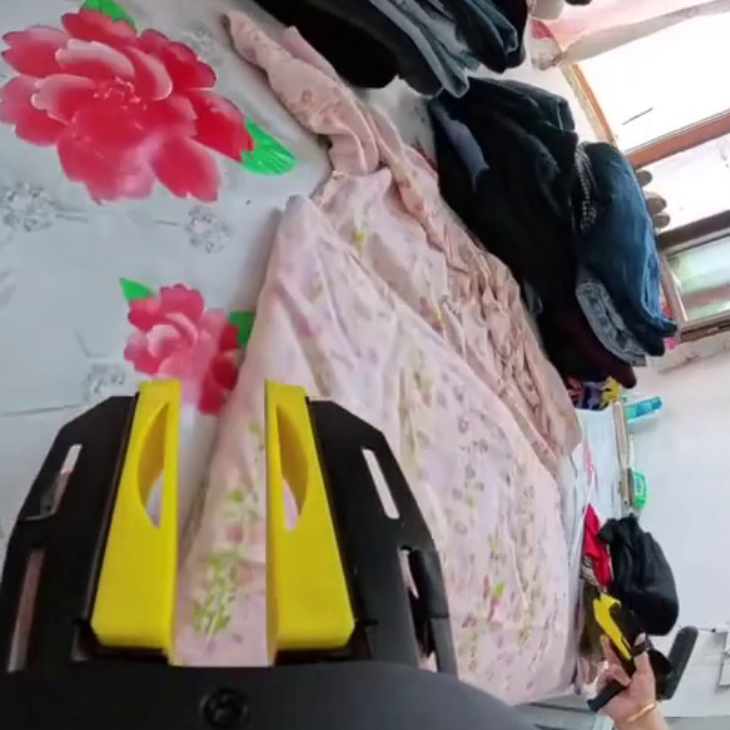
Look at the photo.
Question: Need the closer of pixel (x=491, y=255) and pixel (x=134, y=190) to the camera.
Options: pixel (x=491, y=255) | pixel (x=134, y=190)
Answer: pixel (x=134, y=190)

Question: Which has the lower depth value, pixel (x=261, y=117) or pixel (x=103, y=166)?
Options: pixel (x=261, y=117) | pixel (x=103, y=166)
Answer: pixel (x=103, y=166)

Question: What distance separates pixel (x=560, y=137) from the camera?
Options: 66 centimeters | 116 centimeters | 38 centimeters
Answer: 66 centimeters

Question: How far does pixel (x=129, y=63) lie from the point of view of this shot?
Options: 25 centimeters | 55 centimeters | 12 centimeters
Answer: 25 centimeters

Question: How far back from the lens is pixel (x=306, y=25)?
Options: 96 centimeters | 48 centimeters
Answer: 48 centimeters

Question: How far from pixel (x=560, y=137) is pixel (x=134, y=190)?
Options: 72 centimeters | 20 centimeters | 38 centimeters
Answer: 72 centimeters

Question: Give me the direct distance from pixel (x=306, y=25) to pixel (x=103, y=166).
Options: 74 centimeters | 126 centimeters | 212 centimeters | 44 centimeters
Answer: 44 centimeters

